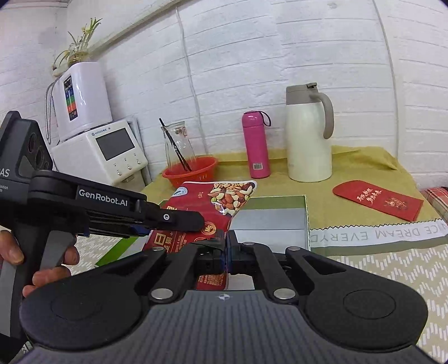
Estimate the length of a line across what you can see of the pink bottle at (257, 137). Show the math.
True size ~ 19.7 cm
Edges: (254, 111), (264, 177)
Size in the image = sqrt((264 - 254)**2 + (177 - 111)**2) = 67 px
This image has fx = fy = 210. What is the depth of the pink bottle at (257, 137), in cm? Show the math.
Distance = focal length * true size / size in the image = 210 * 19.7 / 67 = 61.7 cm
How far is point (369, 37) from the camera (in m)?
0.395
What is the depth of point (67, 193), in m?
0.096
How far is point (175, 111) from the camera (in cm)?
72.4
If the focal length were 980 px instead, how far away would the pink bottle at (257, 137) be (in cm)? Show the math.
Distance = focal length * true size / size in the image = 980 * 19.7 / 67 = 288.1 cm
